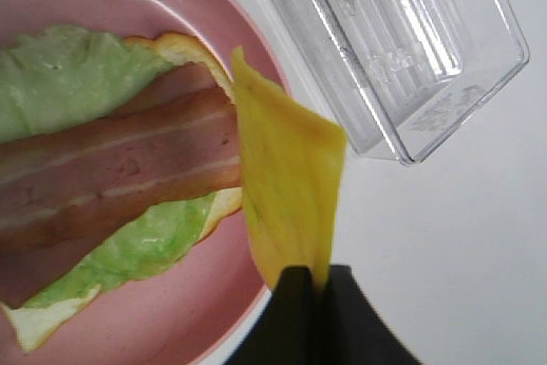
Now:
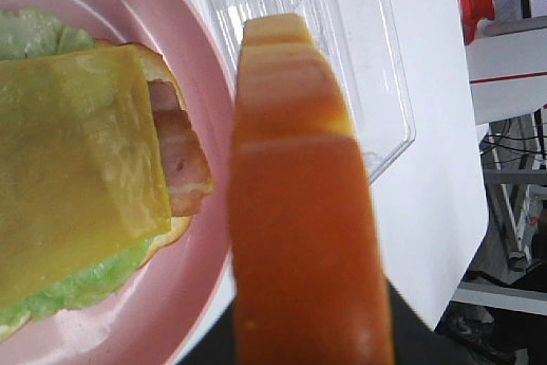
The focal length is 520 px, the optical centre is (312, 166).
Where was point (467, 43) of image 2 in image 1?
out of view
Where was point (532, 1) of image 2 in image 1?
out of view
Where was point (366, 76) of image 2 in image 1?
[465, 1]
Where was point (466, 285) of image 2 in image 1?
out of view
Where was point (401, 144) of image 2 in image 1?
[513, 68]
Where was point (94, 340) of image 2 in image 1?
[178, 303]
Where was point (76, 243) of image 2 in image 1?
[126, 224]
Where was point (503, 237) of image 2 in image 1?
out of view
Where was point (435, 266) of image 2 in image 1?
out of view
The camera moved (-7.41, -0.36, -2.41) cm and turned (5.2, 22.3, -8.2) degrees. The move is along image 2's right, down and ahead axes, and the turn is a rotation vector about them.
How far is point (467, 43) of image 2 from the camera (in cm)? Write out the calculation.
In image 1: out of view, so can't triangulate
Estimated depth ≈ 178.6 cm
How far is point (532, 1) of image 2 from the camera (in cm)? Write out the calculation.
In image 1: out of view, so can't triangulate
Estimated depth ≈ 373.5 cm
